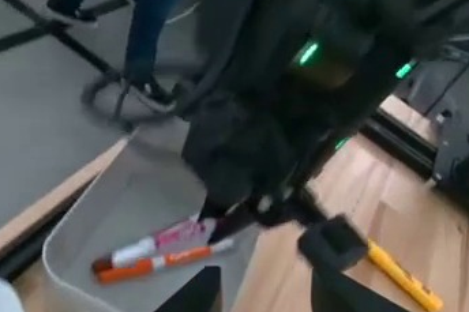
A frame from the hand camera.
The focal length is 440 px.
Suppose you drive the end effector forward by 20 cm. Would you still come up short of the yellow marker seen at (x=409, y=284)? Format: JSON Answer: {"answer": true}
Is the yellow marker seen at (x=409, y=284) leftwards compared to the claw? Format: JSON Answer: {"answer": false}
